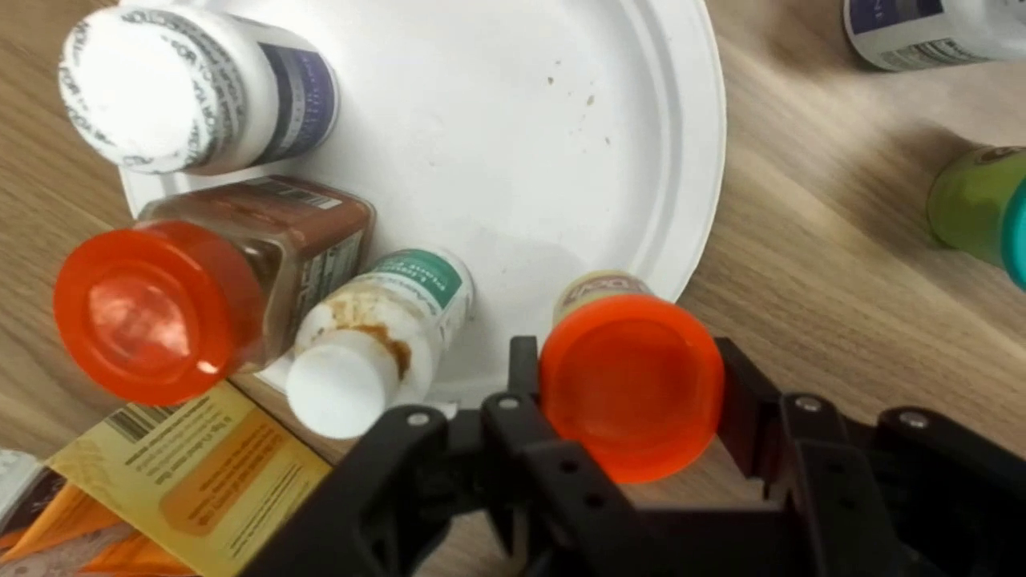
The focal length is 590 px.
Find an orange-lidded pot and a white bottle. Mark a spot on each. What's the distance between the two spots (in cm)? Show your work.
Orange-lidded pot: at (632, 363), depth: about 15.5 cm
White bottle: at (201, 90), depth: about 14.6 cm
Gap in the image plane: about 12.8 cm
Depth gap = 15.5 - 14.6 = 0.9 cm
Total distance = sqrt(gap in the image plane^2 + depth gap^2) = sqrt(12.8^2 + 0.9^2) = 12.8 cm
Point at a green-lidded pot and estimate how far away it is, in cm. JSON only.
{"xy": [978, 195], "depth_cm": 18.7}
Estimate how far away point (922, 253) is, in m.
0.224
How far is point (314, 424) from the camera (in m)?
0.155
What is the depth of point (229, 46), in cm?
15.6
